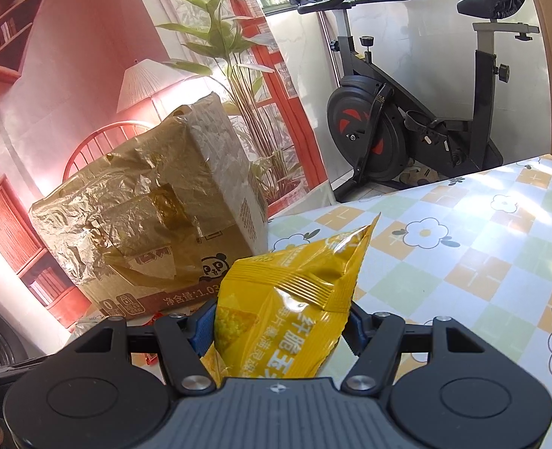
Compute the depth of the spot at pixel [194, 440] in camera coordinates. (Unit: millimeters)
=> Roughly 37 millimeters.
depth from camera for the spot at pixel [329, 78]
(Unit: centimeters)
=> Roughly 136.1 centimeters from the viewpoint.
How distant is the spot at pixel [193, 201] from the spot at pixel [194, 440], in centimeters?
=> Roughly 26.1 centimeters in a straight line.
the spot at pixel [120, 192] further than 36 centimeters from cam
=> No
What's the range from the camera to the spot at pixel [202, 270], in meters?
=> Approximately 0.328 meters.
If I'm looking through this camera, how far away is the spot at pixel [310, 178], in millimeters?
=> I'd estimate 1141 millimeters.
